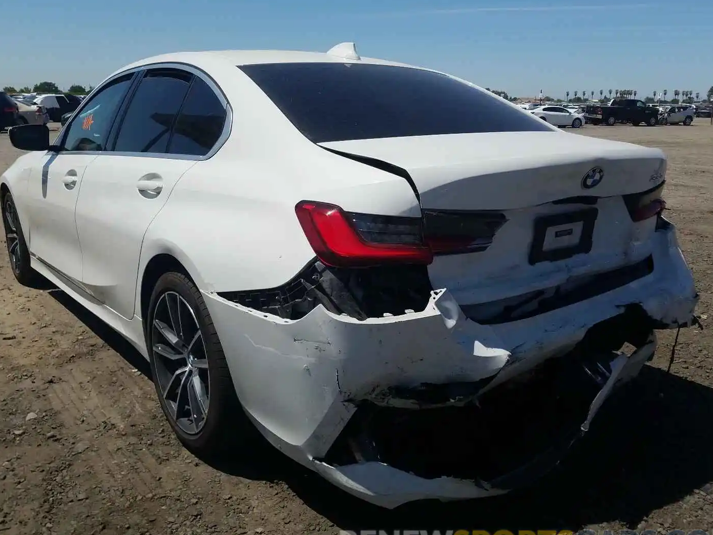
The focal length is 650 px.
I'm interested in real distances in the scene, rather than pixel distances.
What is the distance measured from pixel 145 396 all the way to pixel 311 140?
174 cm

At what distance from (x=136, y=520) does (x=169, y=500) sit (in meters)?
0.15

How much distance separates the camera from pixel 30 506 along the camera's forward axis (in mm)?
2461

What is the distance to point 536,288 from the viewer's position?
2.28m

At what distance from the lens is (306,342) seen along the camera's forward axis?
2025mm

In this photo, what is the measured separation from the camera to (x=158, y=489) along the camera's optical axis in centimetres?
257

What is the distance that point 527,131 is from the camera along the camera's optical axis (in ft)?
9.40

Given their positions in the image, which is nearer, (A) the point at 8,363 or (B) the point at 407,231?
(B) the point at 407,231

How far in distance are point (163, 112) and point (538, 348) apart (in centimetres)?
215

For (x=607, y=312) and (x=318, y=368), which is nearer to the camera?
(x=318, y=368)

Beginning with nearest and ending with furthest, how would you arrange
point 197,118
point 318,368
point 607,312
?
point 318,368 → point 607,312 → point 197,118

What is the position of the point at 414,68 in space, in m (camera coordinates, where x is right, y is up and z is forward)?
(0.31, 1.08, 3.55)

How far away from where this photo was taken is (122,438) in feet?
9.69

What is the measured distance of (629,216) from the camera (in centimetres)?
265

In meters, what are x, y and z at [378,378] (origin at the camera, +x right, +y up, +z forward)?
(0.07, -0.34, 1.98)

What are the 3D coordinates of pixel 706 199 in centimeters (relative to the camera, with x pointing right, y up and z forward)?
(509, 99, 951)

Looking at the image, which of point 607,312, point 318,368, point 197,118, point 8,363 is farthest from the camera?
point 8,363

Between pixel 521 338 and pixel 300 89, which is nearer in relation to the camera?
pixel 521 338

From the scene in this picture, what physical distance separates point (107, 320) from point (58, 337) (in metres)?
0.88

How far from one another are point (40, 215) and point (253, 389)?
8.94 feet

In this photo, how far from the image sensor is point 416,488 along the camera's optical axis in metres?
2.08

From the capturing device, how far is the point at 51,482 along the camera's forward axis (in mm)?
2606

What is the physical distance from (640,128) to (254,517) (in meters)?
43.1
